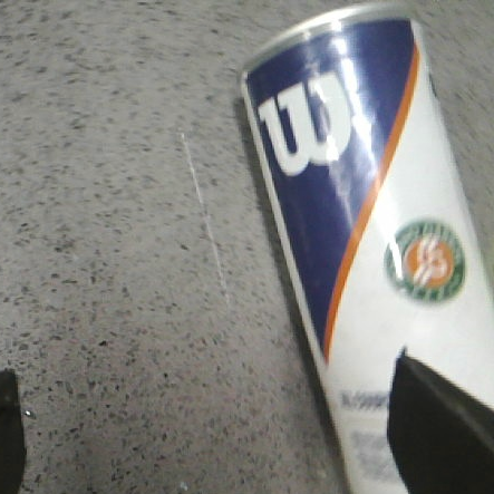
| distance, fingertips to the tennis can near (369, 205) | 104 millimetres |
